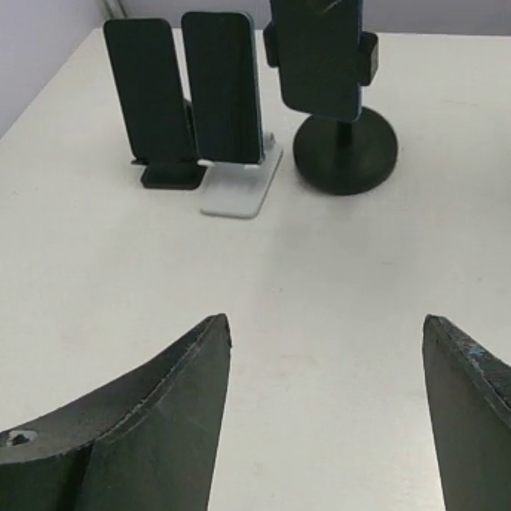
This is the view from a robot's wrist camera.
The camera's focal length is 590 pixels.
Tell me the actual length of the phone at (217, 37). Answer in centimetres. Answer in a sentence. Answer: The true length of the phone at (217, 37), not its pixel size, is 14.2 cm.
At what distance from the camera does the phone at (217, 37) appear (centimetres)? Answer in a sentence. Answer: The phone at (217, 37) lies at roughly 53.6 cm from the camera.
